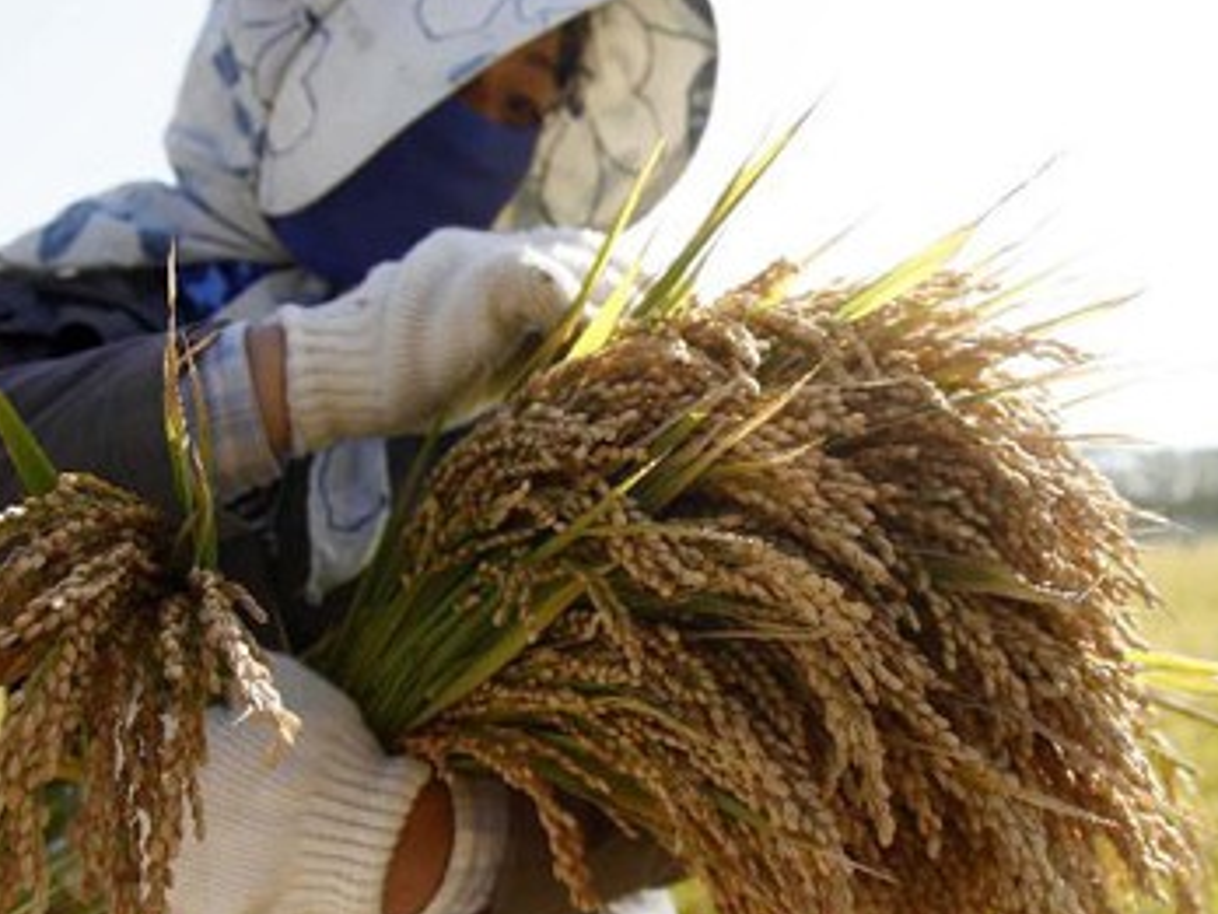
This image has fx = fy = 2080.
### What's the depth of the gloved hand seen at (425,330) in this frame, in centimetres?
about 110.8 centimetres

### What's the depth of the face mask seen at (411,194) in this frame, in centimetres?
about 143.6 centimetres

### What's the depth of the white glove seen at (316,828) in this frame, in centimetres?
about 109.5 centimetres

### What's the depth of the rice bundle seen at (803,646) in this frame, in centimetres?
about 101.6 centimetres

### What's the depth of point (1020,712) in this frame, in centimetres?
about 104.1 centimetres

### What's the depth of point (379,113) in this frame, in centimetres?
about 138.5 centimetres

